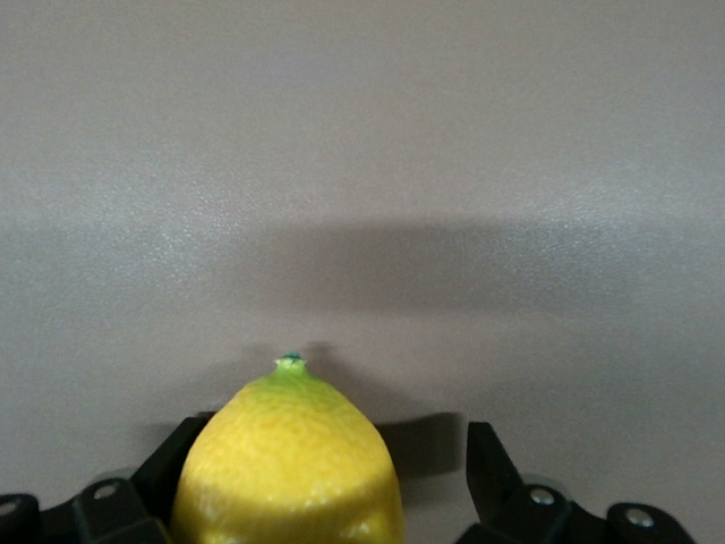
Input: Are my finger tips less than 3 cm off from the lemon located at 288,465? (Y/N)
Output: N
